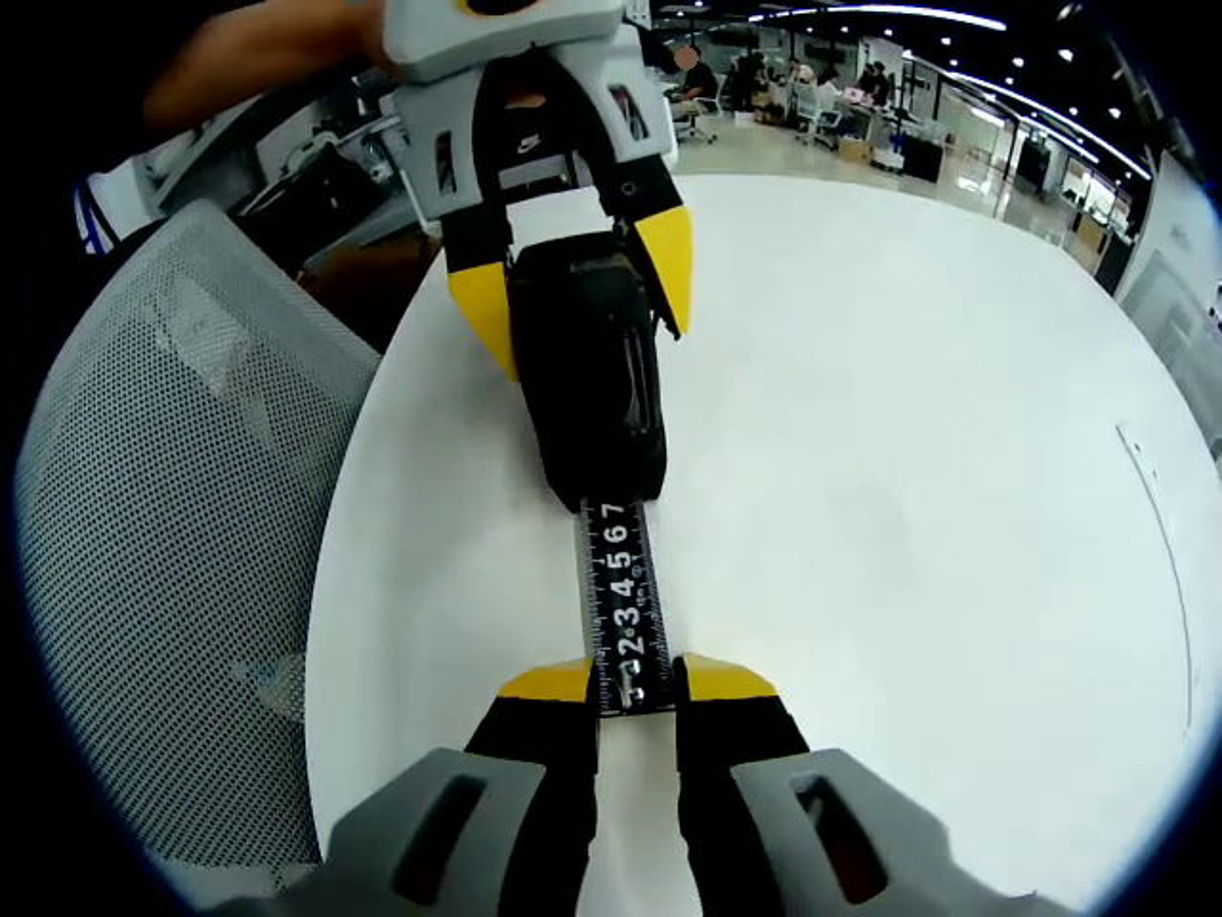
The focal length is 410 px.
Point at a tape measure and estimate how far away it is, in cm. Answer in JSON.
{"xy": [625, 631], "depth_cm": 12.2}
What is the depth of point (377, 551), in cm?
15.9
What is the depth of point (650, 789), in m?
0.101
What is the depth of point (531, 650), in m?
0.132
